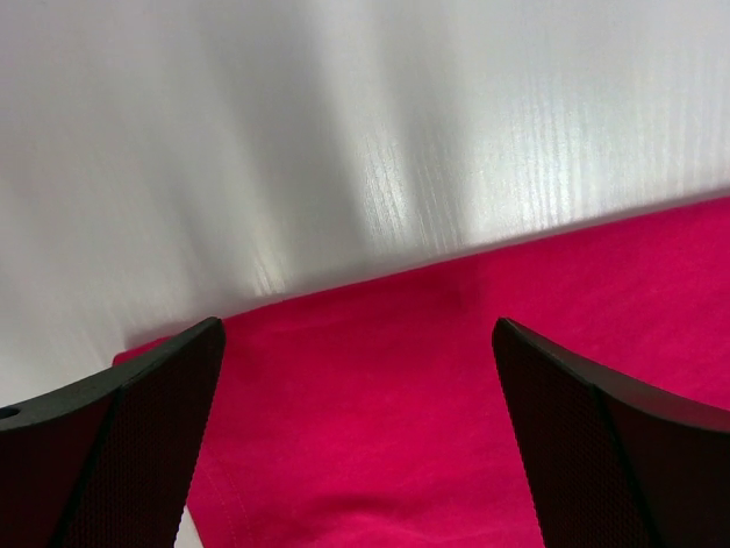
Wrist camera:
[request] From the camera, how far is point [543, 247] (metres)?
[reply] Somewhere near 0.164 m.
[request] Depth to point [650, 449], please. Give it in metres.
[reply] About 0.070 m.
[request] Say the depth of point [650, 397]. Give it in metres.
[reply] Somewhere near 0.084 m.
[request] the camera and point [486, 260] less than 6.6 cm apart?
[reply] no
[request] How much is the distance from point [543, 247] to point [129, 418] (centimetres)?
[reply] Somewhere around 13.9 cm.
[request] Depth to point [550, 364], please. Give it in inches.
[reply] The camera is 4.2 in from point [550, 364].
